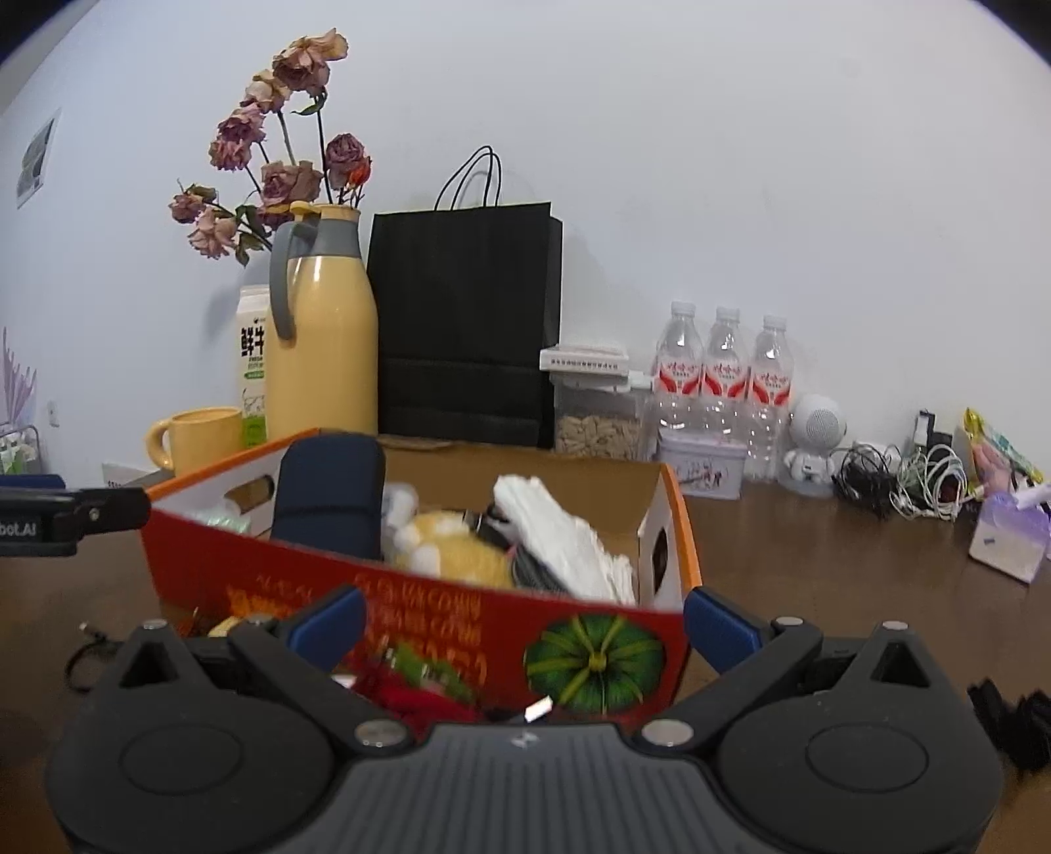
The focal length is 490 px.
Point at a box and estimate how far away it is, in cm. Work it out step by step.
Pixel: (709, 466)
Endpoints: (693, 496), (704, 434)
Size in the image = √((704 - 693)² + (496 - 434)²) = 63 px
True size ≈ 7.1 cm
Depth = focal length · true size / size in the image = 490 · 7.1 / 63 = 55.2 cm
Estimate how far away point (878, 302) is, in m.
0.535
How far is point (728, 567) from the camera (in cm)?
36.7
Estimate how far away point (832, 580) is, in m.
0.343
